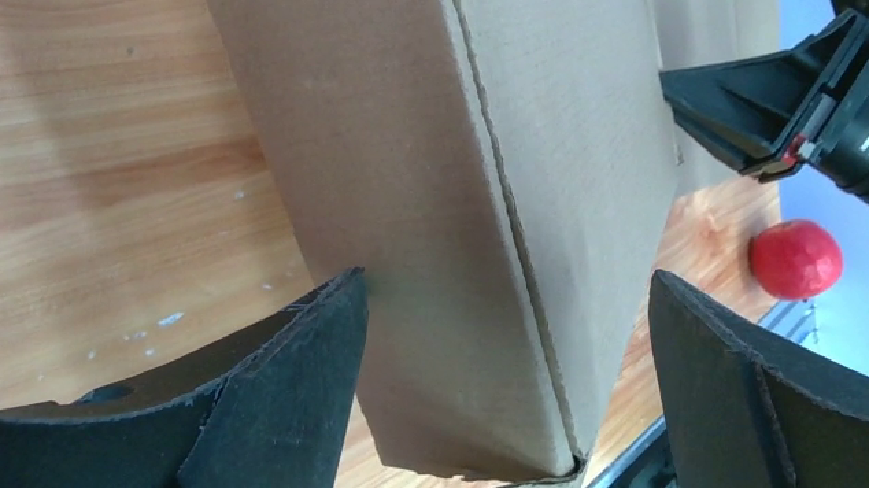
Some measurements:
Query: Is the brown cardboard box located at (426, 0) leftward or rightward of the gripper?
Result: I'm going with left.
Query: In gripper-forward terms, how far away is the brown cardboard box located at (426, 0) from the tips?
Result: It's 24 millimeters.
